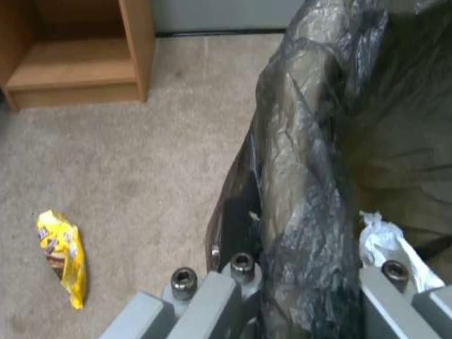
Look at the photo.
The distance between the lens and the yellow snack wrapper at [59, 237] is 60.0 centimetres.
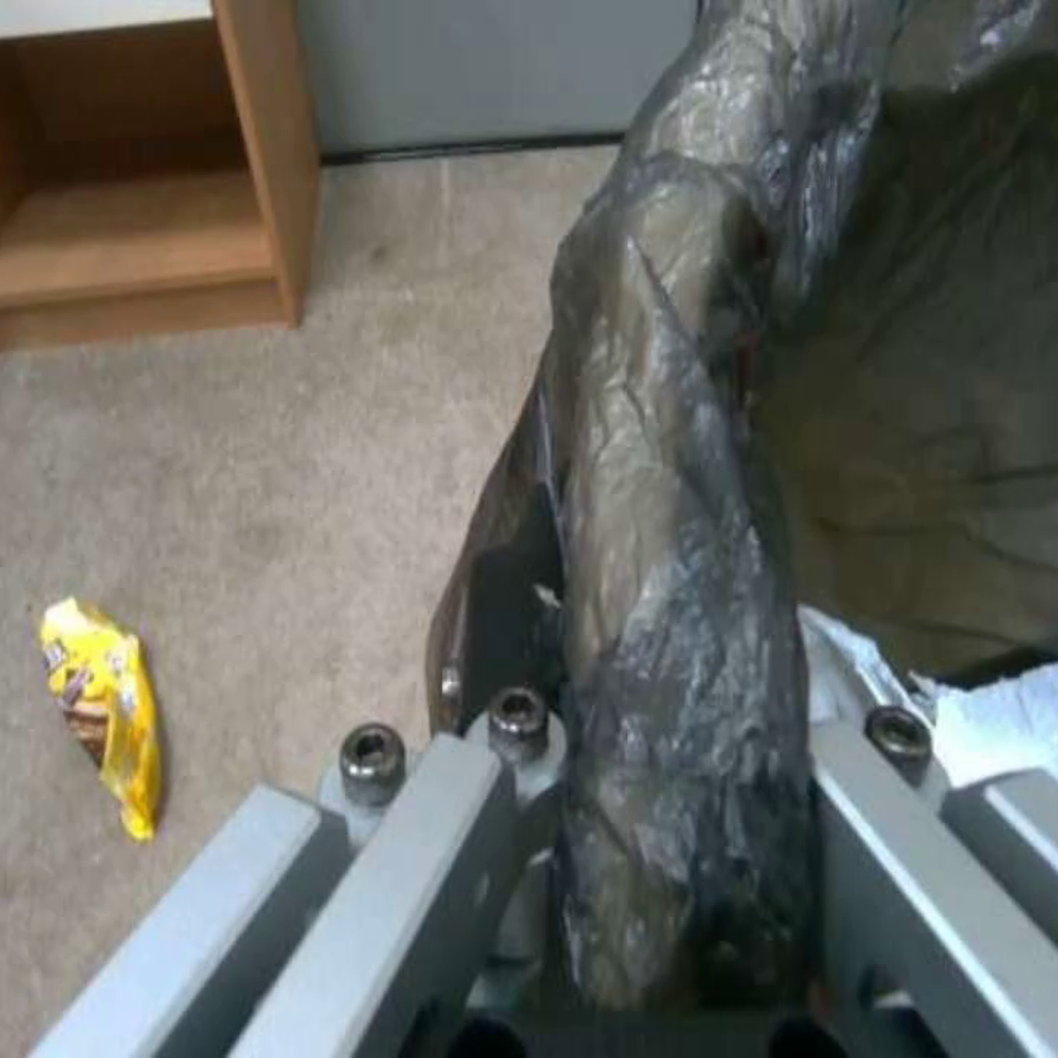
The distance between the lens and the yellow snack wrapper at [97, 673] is 60.6 centimetres.
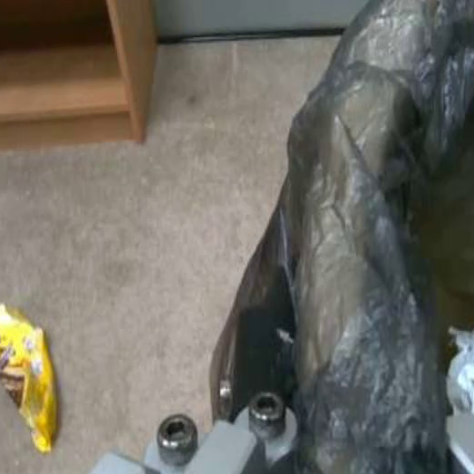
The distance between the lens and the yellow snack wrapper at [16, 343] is 62.3 centimetres.
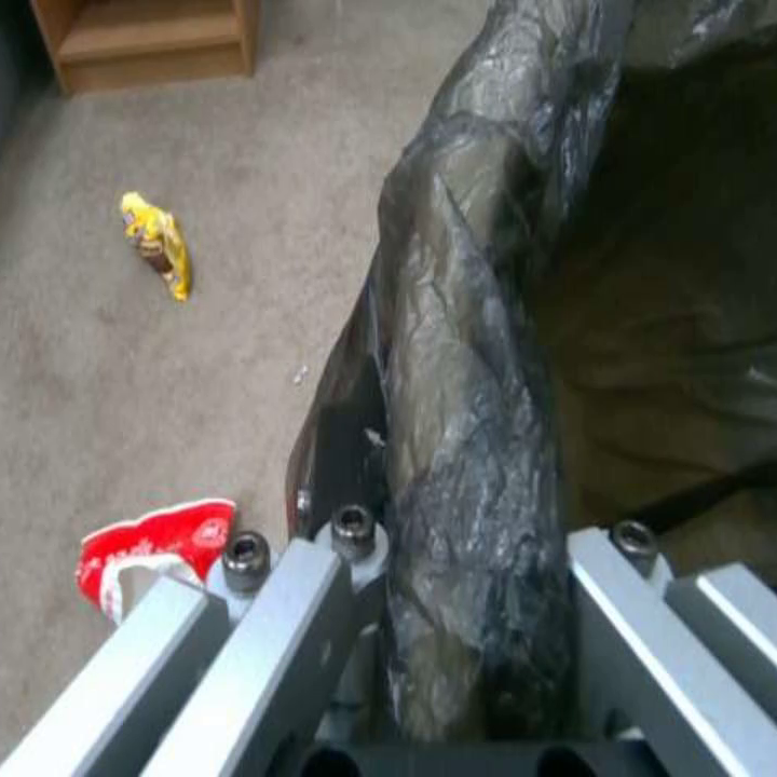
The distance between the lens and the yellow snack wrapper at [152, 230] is 81.1 centimetres.
